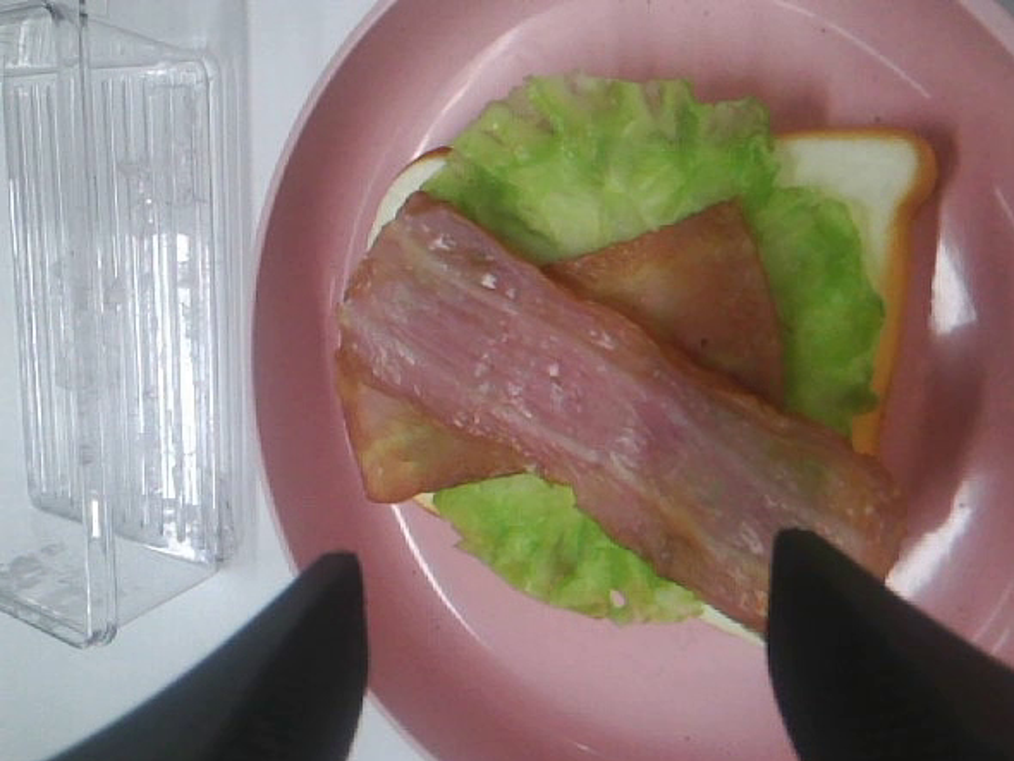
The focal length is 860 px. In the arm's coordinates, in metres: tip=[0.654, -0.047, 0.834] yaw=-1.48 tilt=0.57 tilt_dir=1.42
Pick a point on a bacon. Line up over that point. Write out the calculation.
Bacon: pixel (684, 468)
Going straight down, the gripper lands at: (699, 482)
Offset right in the picture ≈ -0.003 m
Offset up in the picture ≈ 0.002 m
Picture right, in the arm's axes = (cos(yaw), sin(yaw)) = (cos(-1.48), sin(-1.48)) = (0.091, -0.996)
Picture up, in the arm's axes = (-sin(yaw), cos(yaw)) = (0.996, 0.091)
Move = offset right × picture right + offset up × picture up = -0.003 × (0.091, -0.996) + 0.002 × (0.996, 0.091) = (0.002, 0.003) m
Goal = tip + move = (0.654, -0.047) + (0.002, 0.003) = (0.656, -0.044) m
Length of the move = √(0.002² + 0.003²) = 0.004 m
Lined up before the move (within 0.02 m)? 0.004 < 0.02, so yes
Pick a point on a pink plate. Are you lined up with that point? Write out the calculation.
Pink plate: pixel (571, 717)
Going straight down, the gripper lands at: (699, 482)
Offset right in the picture ≈ -0.039 m
Offset up in the picture ≈ -0.080 m
Picture right, in the arm's axes = (cos(yaw), sin(yaw)) = (cos(-1.48), sin(-1.48)) = (0.091, -0.996)
Picture up, in the arm's axes = (-sin(yaw), cos(yaw)) = (0.996, 0.091)
Move = offset right × picture right + offset up × picture up = -0.039 × (0.091, -0.996) + (-0.080) × (0.996, 0.091) = (-0.083, 0.032) m
Goal = tip + move = (0.654, -0.047) + (-0.083, 0.032) = (0.571, -0.015) m
Length of the move = √((-0.083)² + 0.032²) = 0.089 m
Lined up (within 0.02 m)? 0.089 ≥ 0.02, so no
